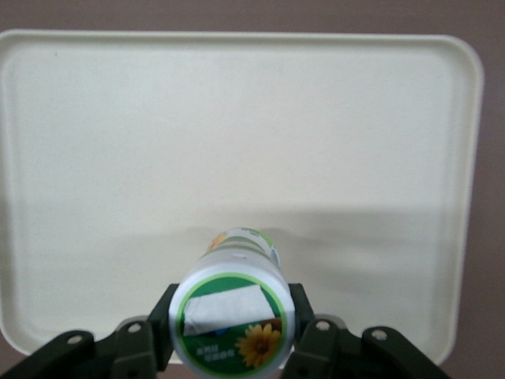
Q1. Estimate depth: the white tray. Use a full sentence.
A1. The white tray has a depth from the camera of 25.1 cm.

